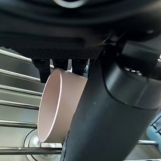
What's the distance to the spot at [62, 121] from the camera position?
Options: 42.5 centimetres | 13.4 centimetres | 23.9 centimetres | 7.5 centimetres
13.4 centimetres
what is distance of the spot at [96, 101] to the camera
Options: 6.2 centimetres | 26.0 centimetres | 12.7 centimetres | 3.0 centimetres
6.2 centimetres
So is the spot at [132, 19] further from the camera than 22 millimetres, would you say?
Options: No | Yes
Yes
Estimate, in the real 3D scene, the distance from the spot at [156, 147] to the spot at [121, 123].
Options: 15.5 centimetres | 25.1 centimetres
25.1 centimetres
